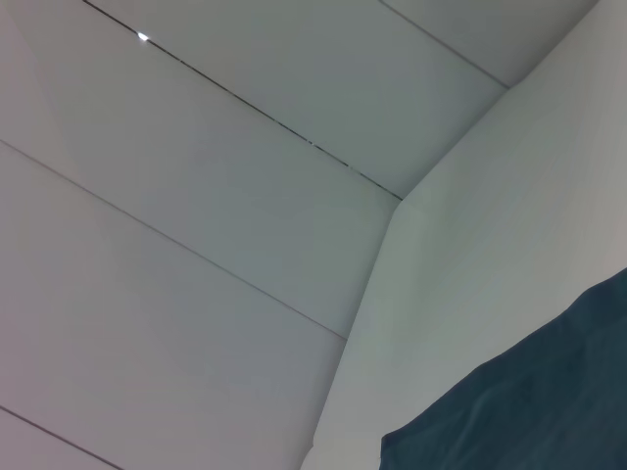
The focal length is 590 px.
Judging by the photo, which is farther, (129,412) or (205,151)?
(205,151)

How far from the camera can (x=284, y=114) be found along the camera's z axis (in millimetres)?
1239

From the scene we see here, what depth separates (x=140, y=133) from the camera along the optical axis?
3.754ft

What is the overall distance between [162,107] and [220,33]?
18.4cm

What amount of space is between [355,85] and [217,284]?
455mm

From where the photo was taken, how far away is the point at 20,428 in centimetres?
85.8

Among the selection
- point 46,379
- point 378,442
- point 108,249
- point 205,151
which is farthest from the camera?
point 205,151

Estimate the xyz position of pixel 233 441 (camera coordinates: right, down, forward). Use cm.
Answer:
(-13.8, 33.1, 96.8)

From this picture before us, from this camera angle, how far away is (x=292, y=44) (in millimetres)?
1110

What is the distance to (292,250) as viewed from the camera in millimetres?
1167

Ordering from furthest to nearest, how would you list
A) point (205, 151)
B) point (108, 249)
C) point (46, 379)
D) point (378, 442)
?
point (205, 151) → point (108, 249) → point (46, 379) → point (378, 442)

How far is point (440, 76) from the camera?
1.061m

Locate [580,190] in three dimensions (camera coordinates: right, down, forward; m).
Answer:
(0.269, -0.048, 0.616)

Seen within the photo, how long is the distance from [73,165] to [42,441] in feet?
1.541

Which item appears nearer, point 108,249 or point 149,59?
point 108,249

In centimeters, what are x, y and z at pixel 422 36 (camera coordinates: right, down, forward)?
(17.6, -34.1, 101.4)

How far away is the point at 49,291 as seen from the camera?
95.6 cm

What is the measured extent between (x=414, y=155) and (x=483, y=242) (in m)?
0.481

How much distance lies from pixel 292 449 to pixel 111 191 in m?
0.553

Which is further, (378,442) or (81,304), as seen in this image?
(81,304)

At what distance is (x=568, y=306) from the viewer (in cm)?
52.1

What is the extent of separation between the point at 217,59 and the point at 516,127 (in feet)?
1.999

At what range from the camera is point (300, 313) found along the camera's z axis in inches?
43.89
